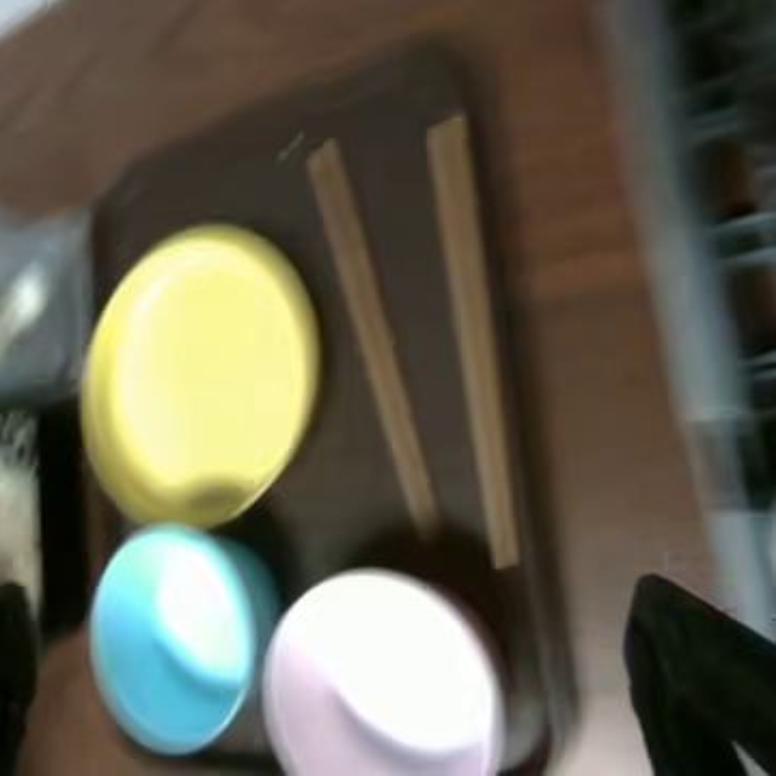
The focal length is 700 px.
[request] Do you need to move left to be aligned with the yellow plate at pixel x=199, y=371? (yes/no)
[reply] yes
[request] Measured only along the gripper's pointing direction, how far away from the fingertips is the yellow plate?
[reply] 34.7 centimeters
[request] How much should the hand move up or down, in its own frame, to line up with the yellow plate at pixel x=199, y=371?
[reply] 11.1 centimeters down
